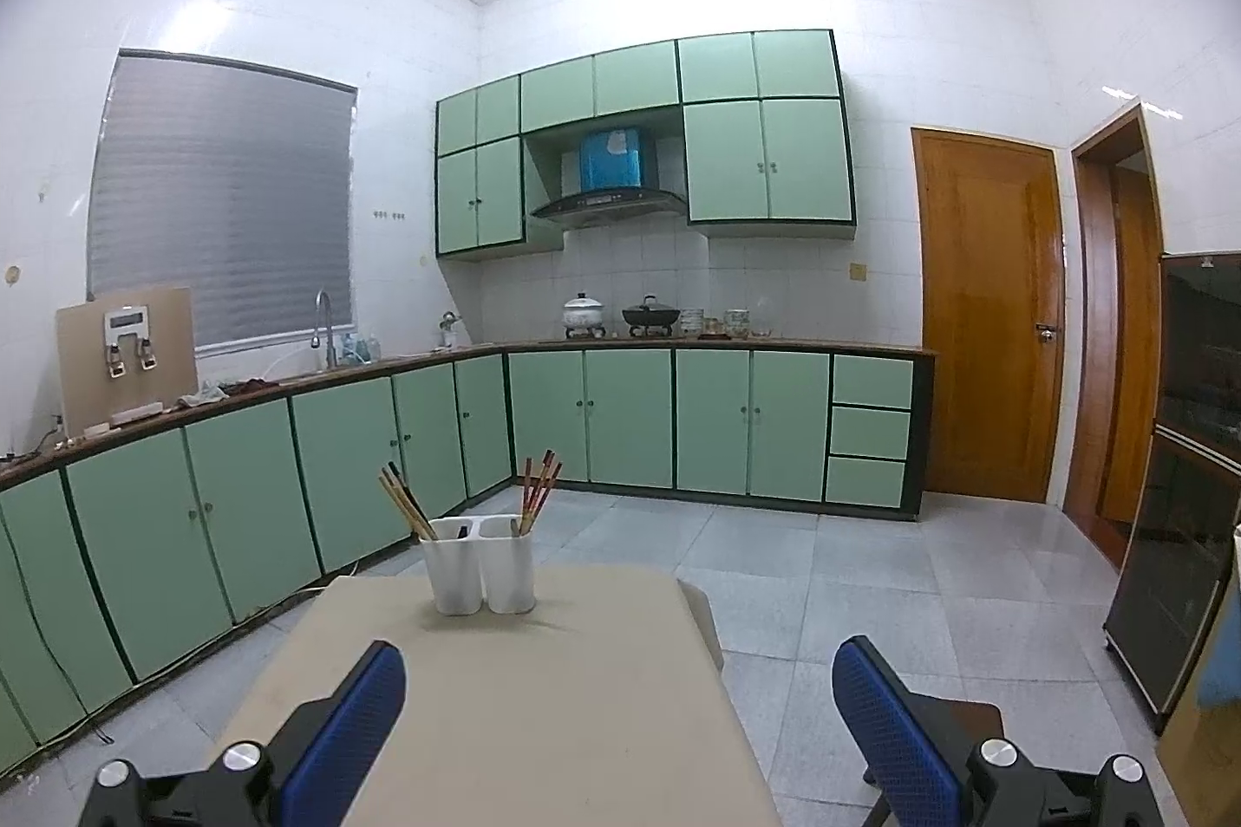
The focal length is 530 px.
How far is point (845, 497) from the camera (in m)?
2.341
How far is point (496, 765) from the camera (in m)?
0.454
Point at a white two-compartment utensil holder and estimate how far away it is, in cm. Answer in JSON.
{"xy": [452, 558], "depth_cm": 68.0}
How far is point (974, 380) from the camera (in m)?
2.378
